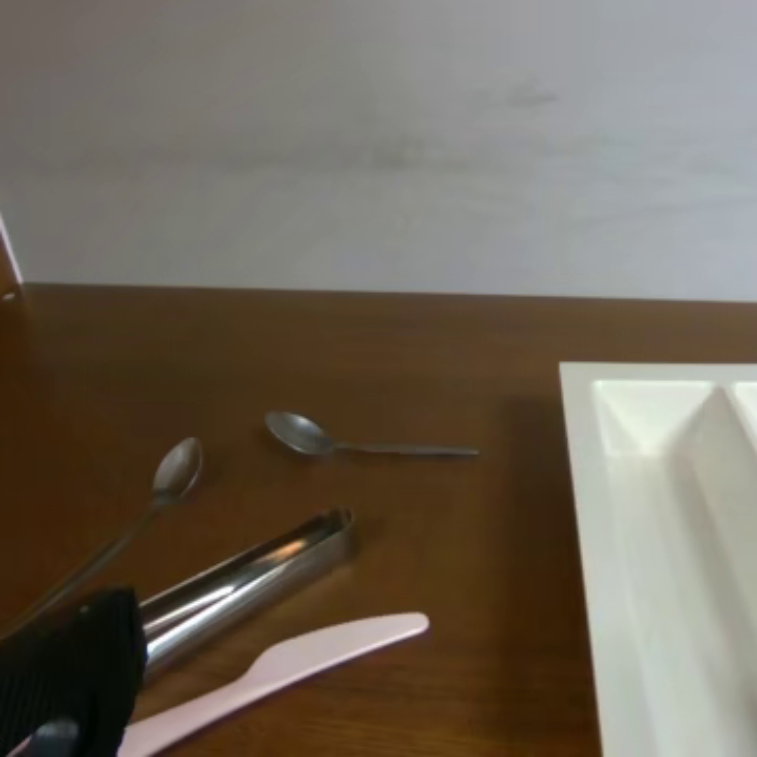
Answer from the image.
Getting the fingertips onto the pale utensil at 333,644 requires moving 5.9 centimetres left, 16.1 centimetres down and 14.4 centimetres forward.
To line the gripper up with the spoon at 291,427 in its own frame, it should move 11.0 centimetres left and 14.0 centimetres down.
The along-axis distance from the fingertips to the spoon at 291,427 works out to 29.5 centimetres.
